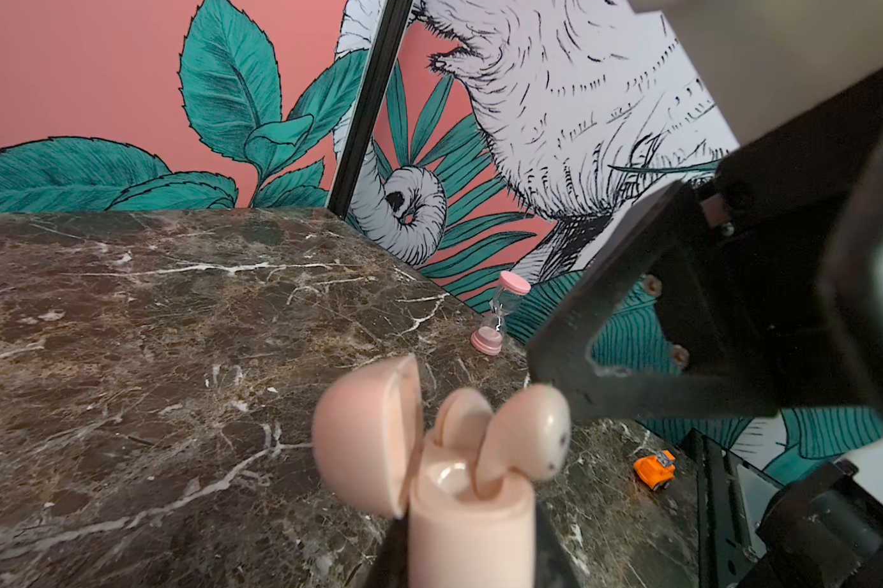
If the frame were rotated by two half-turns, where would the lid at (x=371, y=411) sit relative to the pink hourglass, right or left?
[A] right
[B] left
B
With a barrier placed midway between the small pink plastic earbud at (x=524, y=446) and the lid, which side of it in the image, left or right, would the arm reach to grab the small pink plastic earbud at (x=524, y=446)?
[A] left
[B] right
B
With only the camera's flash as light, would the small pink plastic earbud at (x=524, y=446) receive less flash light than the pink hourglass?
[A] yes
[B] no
B
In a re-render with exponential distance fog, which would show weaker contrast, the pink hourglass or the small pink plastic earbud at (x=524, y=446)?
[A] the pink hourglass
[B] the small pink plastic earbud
A
